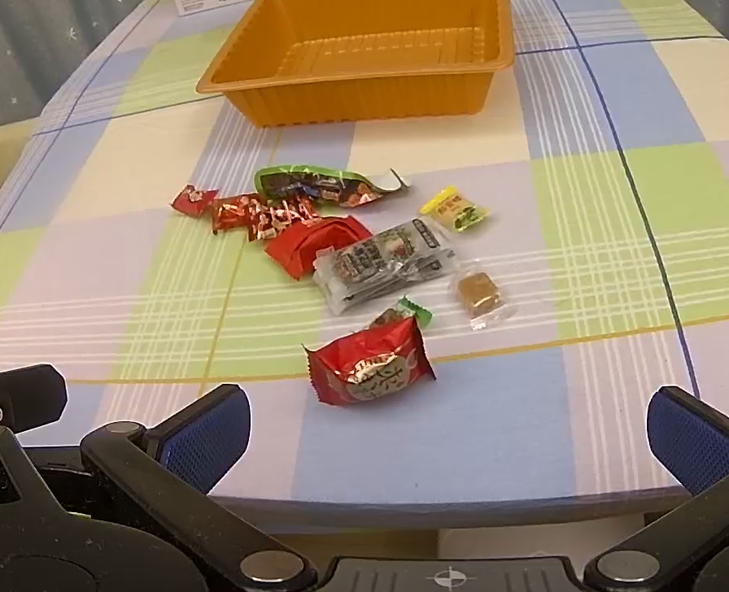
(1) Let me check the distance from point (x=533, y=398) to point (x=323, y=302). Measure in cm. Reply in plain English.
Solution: Taking depth into account, point (x=533, y=398) and point (x=323, y=302) are 15.1 centimetres apart.
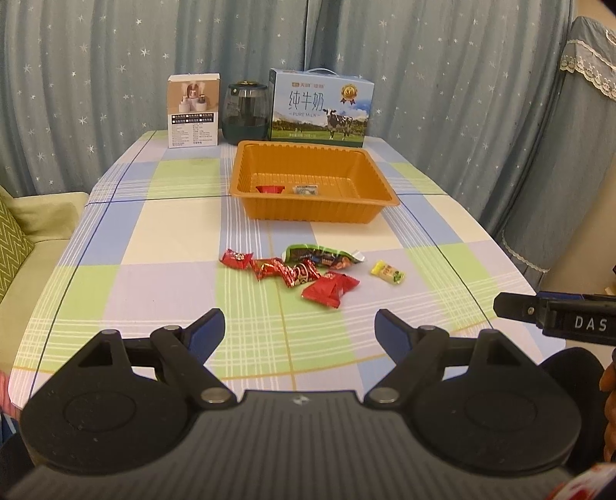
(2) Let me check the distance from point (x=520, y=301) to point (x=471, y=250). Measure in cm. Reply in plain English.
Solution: Taking depth into account, point (x=520, y=301) and point (x=471, y=250) are 36.6 centimetres apart.
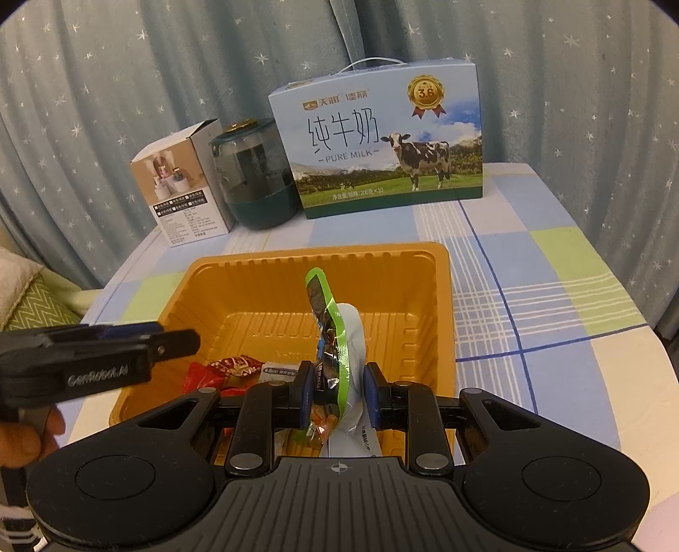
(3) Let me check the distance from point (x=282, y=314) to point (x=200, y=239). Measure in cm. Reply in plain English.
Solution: Taking depth into account, point (x=282, y=314) and point (x=200, y=239) are 28.7 centimetres apart.
